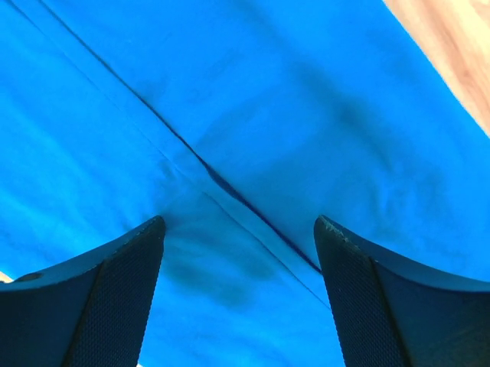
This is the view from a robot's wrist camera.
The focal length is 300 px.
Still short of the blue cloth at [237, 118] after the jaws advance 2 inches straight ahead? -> no
